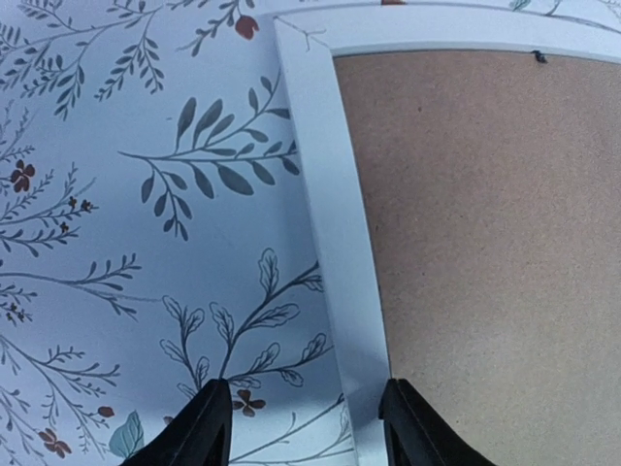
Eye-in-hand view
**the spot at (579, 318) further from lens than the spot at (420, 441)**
yep

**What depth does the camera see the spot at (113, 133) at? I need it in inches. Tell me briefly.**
4.0 inches, roughly.

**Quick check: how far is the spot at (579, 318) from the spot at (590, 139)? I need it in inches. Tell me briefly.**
About 3.0 inches apart.

